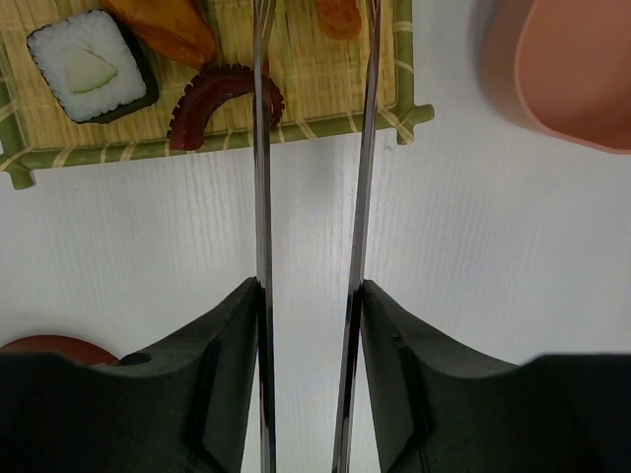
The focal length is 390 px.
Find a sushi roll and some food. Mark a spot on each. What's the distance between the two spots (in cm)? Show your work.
Sushi roll: pixel (91, 61), depth ≈ 17.1 cm
Food: pixel (172, 27), depth ≈ 17.2 cm
Difference across the image ≈ 3.9 cm
Depth difference = 17.2 − 17.1 = 0.1 cm
Total distance = √(difference across the image² + depth difference²) = √(3.9² + 0.1²) = 3.9 cm
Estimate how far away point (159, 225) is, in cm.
23.2
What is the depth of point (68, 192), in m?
0.222
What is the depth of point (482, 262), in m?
0.250
